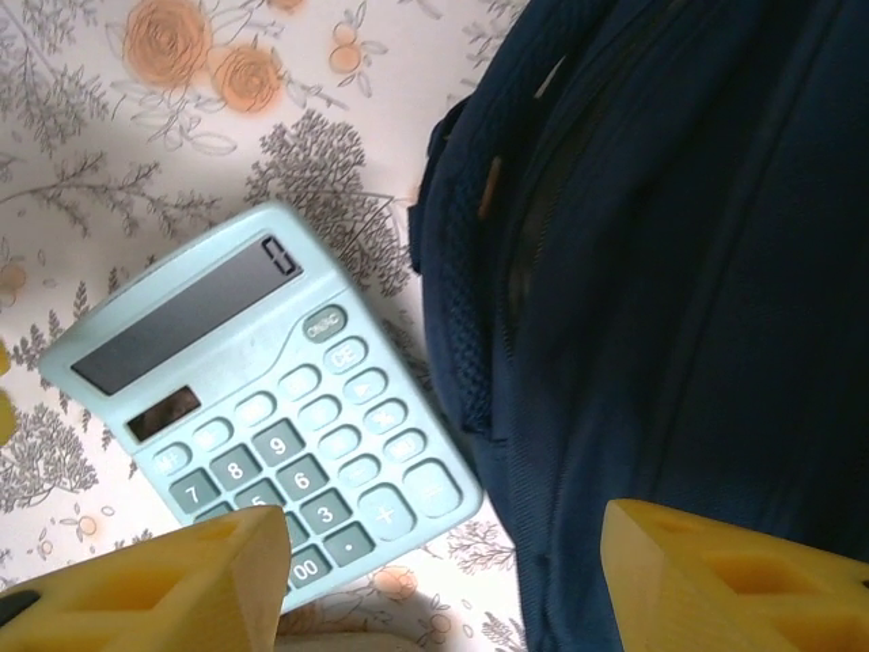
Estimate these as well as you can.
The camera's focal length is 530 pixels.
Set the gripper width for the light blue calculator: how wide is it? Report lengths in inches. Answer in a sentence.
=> The real width of the light blue calculator is roughly 5.7 inches.
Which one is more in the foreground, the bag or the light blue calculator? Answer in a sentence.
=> From the camera's viewpoint, the closer of the bag and the light blue calculator is the bag.
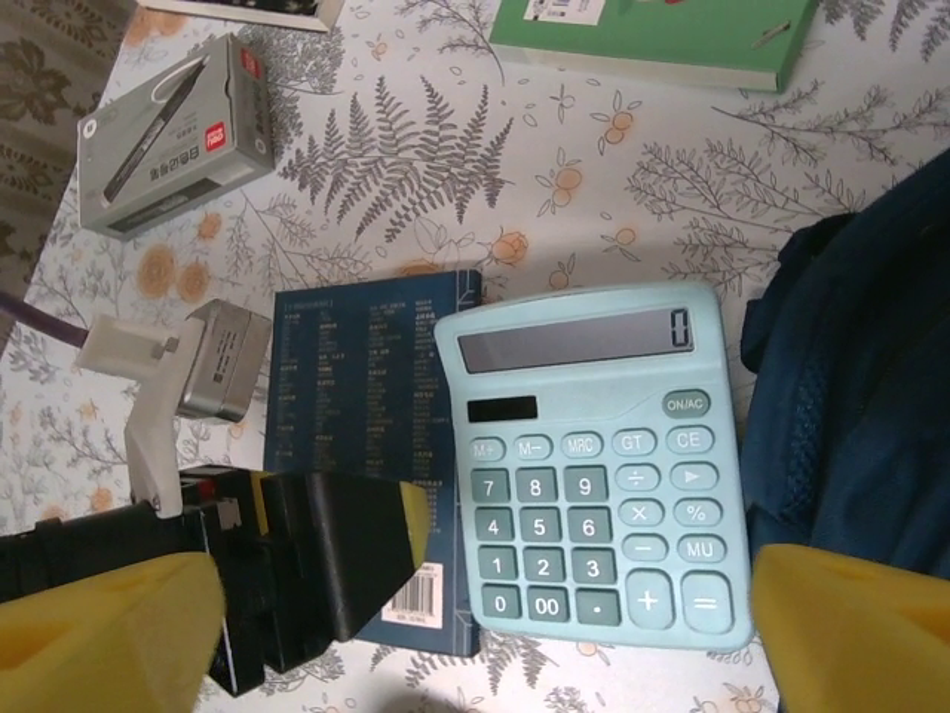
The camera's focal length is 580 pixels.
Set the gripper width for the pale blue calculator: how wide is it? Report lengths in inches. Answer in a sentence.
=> The real width of the pale blue calculator is roughly 4.6 inches.
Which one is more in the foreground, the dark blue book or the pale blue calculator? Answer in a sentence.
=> From the camera's viewpoint, the closer of the dark blue book and the pale blue calculator is the pale blue calculator.
